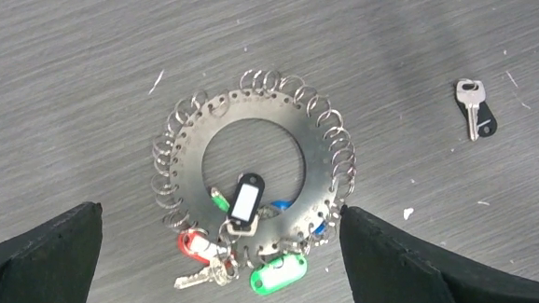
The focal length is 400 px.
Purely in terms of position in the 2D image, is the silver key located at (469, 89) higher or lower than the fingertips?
higher
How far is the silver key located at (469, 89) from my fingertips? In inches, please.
11.9 inches
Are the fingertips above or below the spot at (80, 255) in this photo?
above
